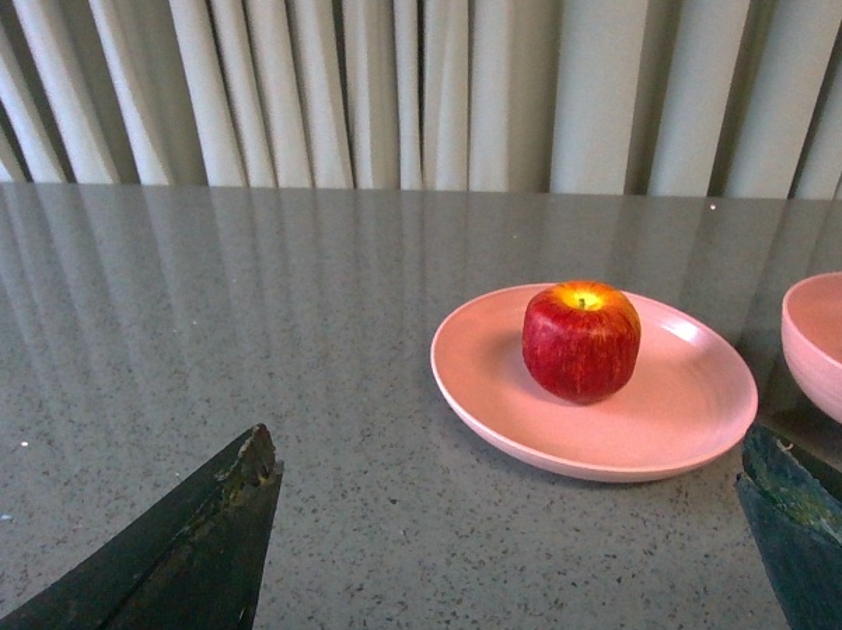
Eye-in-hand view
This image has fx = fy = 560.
Prompt: The plate at x=659, y=419 — how far ahead of the fingertips along the approach axis?
Response: The plate at x=659, y=419 is 17.5 cm ahead.

Prompt: left or right for the plate at x=659, y=419
Response: Right, I think.

